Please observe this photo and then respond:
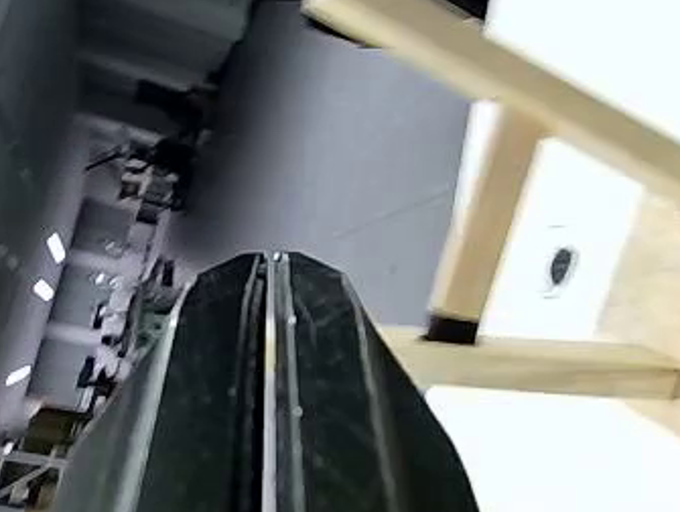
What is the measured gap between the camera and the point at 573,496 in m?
0.385

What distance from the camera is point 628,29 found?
453 millimetres

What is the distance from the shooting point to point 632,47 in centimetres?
44.3

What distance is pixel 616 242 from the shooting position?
0.405 meters

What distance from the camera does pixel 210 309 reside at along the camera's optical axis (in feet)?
0.234

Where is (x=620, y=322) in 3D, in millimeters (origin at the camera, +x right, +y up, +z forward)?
(166, -39, 386)

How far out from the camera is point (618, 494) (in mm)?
358

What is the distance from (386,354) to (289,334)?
11mm

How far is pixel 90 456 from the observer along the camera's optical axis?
5.7 cm

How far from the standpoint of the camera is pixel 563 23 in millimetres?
525

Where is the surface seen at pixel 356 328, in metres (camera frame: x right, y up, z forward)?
(0.002, -0.008, 0.071)

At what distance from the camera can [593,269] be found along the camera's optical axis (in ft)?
1.371

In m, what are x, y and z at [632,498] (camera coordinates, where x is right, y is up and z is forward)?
(0.155, -0.129, 0.349)
